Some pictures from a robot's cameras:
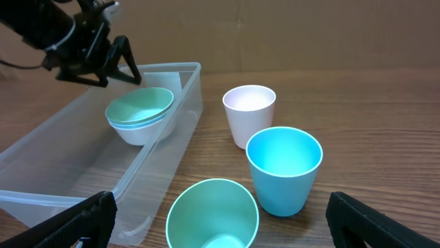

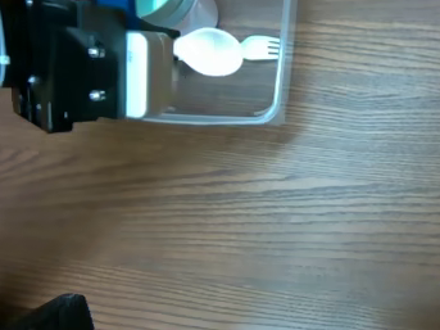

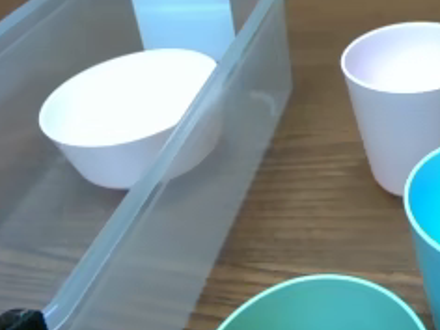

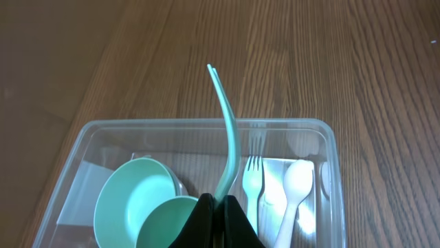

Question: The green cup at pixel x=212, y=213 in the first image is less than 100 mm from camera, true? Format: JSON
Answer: {"estimate": false}

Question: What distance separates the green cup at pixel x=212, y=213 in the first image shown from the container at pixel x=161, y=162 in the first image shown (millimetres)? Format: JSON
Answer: {"estimate_mm": 94}

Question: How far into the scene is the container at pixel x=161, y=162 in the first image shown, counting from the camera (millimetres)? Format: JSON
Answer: {"estimate_mm": 279}

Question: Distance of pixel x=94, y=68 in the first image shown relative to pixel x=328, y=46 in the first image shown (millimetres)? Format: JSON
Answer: {"estimate_mm": 508}

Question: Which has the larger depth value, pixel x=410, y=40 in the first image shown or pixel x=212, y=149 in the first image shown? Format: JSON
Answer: {"estimate": "pixel x=410, y=40 in the first image shown"}

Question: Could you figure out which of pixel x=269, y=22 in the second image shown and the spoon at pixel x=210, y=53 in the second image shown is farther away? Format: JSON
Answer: {"estimate": "pixel x=269, y=22 in the second image shown"}

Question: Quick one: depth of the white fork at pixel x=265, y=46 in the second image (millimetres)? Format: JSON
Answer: {"estimate_mm": 423}

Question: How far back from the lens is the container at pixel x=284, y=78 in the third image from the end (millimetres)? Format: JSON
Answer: {"estimate_mm": 427}

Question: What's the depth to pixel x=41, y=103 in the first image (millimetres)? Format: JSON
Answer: {"estimate_mm": 626}

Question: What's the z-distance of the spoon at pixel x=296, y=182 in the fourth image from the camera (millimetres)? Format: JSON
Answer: {"estimate_mm": 265}

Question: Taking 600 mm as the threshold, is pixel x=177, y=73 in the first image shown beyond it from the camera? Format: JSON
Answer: {"estimate": false}

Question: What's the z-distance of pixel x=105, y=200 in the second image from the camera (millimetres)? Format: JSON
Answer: {"estimate_mm": 494}

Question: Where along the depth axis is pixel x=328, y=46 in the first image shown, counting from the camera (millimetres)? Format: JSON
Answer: {"estimate_mm": 535}

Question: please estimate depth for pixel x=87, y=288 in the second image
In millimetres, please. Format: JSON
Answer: {"estimate_mm": 496}

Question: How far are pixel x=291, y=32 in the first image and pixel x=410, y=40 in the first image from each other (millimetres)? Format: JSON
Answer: {"estimate_mm": 257}

